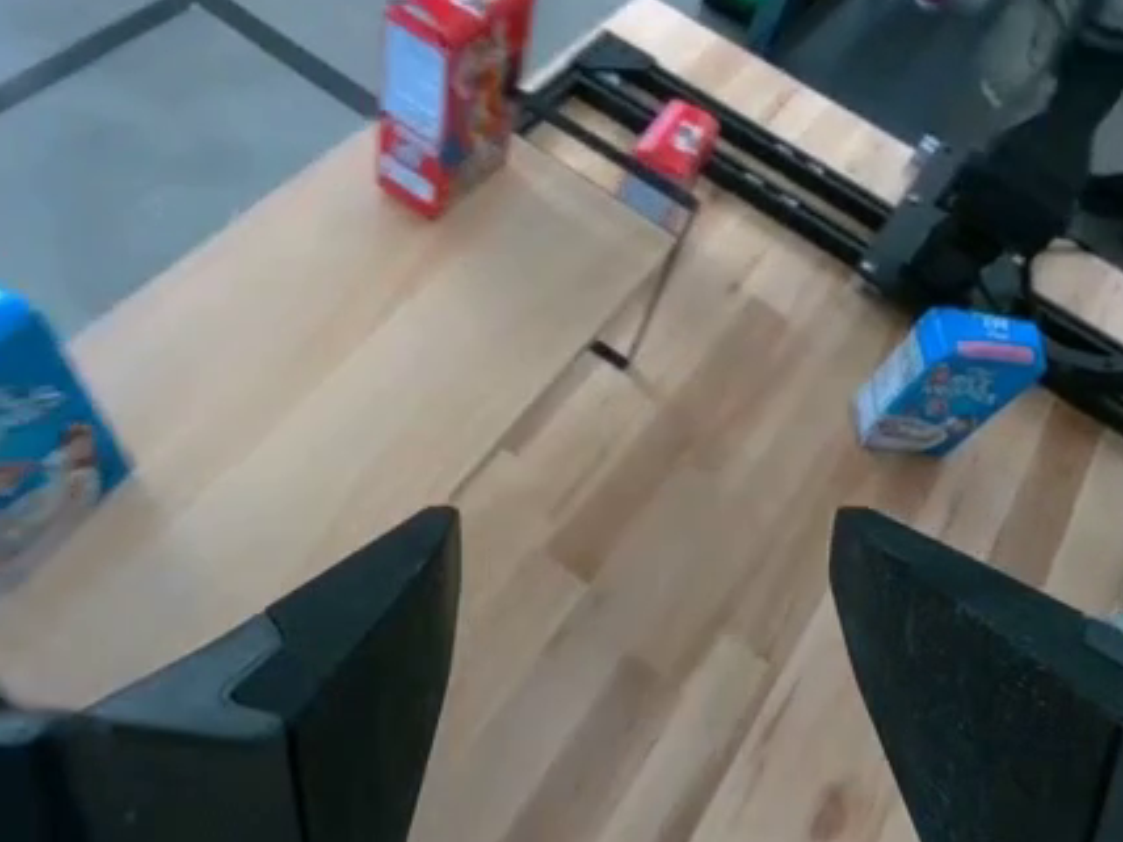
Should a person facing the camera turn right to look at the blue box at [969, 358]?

no

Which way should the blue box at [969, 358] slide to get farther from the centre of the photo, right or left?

right

